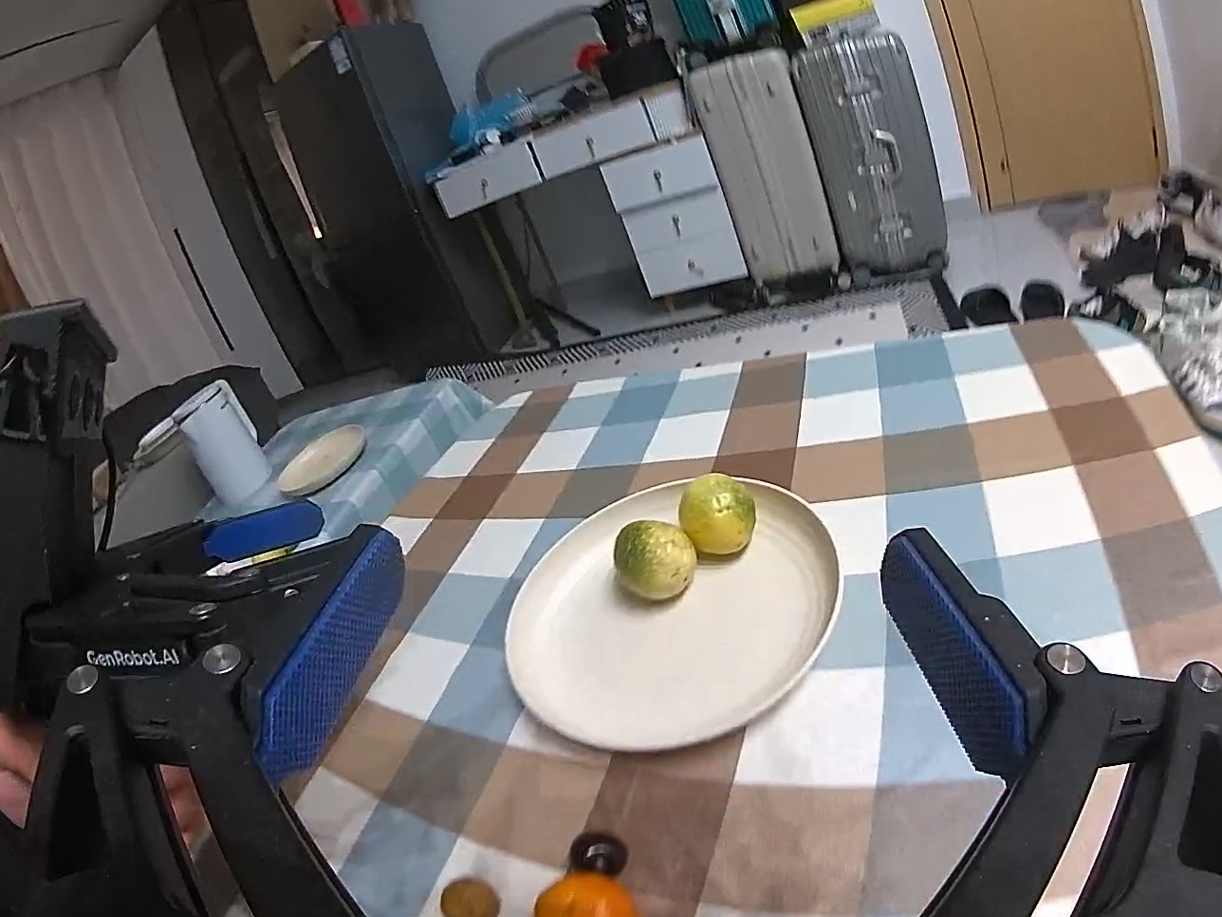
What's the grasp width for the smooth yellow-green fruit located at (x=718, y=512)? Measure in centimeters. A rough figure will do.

5 centimeters

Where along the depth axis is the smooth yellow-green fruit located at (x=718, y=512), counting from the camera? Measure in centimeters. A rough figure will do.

33 centimeters

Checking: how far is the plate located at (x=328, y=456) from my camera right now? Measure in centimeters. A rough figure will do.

92 centimeters

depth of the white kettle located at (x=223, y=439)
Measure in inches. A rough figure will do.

37 inches

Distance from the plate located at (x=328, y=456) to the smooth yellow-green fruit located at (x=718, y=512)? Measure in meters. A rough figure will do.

0.85 meters

